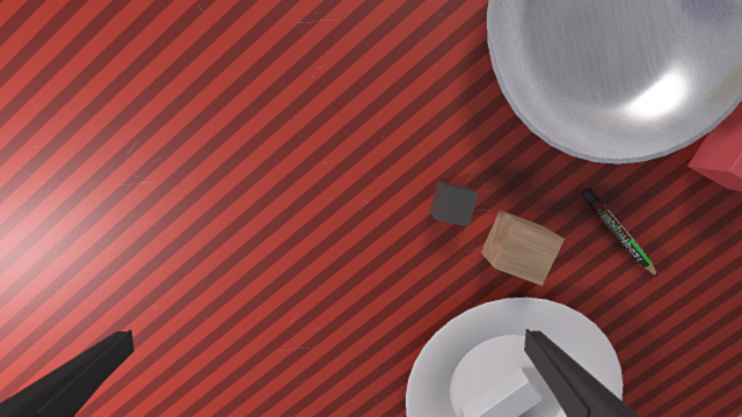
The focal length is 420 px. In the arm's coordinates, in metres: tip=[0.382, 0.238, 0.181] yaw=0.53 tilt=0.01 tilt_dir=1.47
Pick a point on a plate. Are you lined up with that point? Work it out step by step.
Plate: at (499, 353)
Going straight down, the gripper lands at: (351, 205)
Error right in the picture ≈ 0.111 m
Error up in the picture ≈ -0.115 m
Picture right, in the arm's axes = (cos(yaw), sin(yaw)) = (cos(0.53), sin(0.53)) = (0.863, 0.506)
Picture up, in the arm's axes = (-sin(yaw), cos(yaw)) = (-0.506, 0.863)
Move = error right × picture right + error up × picture up = 0.111 × (0.863, 0.506) + (-0.115) × (-0.506, 0.863) = (0.154, -0.043) m
Target = tip + move = (0.382, 0.238) + (0.154, -0.043) = (0.536, 0.195) m
Distance to move = √(0.154² + (-0.043)²) = 0.160 m
Lined up (within 0.02 m)? 0.160 ≥ 0.02, so no
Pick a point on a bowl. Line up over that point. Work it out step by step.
Bowl: at (618, 72)
Going straight down, the gripper lands at: (351, 205)
Error right in the picture ≈ 0.179 m
Error up in the picture ≈ 0.091 m
Picture right, in the arm's axes = (cos(yaw), sin(yaw)) = (cos(0.53), sin(0.53)) = (0.863, 0.506)
Picture up, in the arm's axes = (-sin(yaw), cos(yaw)) = (-0.506, 0.863)
Move = error right × picture right + error up × picture up = 0.179 × (0.863, 0.506) + 0.091 × (-0.506, 0.863) = (0.108, 0.169) m
Target = tip + move = (0.382, 0.238) + (0.108, 0.169) = (0.490, 0.407) m
Distance to move = √(0.108² + 0.169²) = 0.201 m
Lined up before the move (within 0.02 m)? 0.201 ≥ 0.02, so no
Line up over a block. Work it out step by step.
Block: at (453, 203)
Going straight down, the gripper lands at: (351, 205)
Error right in the picture ≈ 0.068 m
Error up in the picture ≈ 0.005 m
Picture right, in the arm's axes = (cos(yaw), sin(yaw)) = (cos(0.53), sin(0.53)) = (0.863, 0.506)
Picture up, in the arm's axes = (-sin(yaw), cos(yaw)) = (-0.506, 0.863)
Move = error right × picture right + error up × picture up = 0.068 × (0.863, 0.506) + 0.005 × (-0.506, 0.863) = (0.056, 0.039) m
Target = tip + move = (0.382, 0.238) + (0.056, 0.039) = (0.438, 0.277) m
Distance to move = √(0.056² + 0.039²) = 0.068 m
Lined up before the move (within 0.02 m)? 0.068 ≥ 0.02, so no
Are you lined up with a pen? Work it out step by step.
Pen: at (618, 229)
Going straight down, the gripper lands at: (351, 205)
Error right in the picture ≈ 0.189 m
Error up in the picture ≈ -0.017 m
Picture right, in the arm's axes = (cos(yaw), sin(yaw)) = (cos(0.53), sin(0.53)) = (0.863, 0.506)
Picture up, in the arm's axes = (-sin(yaw), cos(yaw)) = (-0.506, 0.863)
Move = error right × picture right + error up × picture up = 0.189 × (0.863, 0.506) + (-0.017) × (-0.506, 0.863) = (0.172, 0.081) m
Target = tip + move = (0.382, 0.238) + (0.172, 0.081) = (0.554, 0.319) m
Distance to move = √(0.172² + 0.081²) = 0.190 m
Lined up (within 0.02 m)? 0.190 ≥ 0.02, so no
